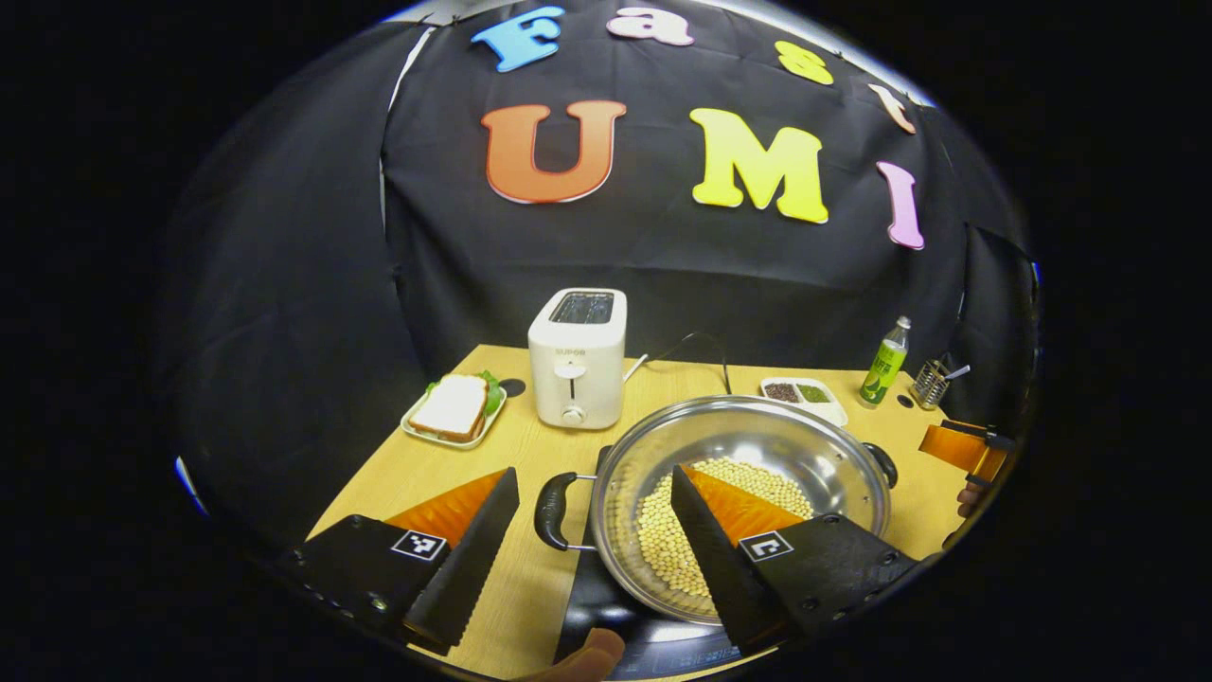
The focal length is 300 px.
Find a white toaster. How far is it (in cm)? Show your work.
Pixel: (578, 359)
Endpoints: (529, 356), (622, 360)
Apparent size = √((622 - 529)² + (360 - 356)²) = 93 px
Physical size ≈ 11.2 cm
Distance = focal length × physical size / apparent size = 300 × 11.2 / 93 = 36.1 cm
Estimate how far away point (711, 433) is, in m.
0.297
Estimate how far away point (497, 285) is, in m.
0.645
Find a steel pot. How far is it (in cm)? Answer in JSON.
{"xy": [757, 444], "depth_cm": 29.1}
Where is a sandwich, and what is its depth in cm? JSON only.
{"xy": [455, 410], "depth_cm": 36.5}
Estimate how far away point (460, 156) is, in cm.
49.2
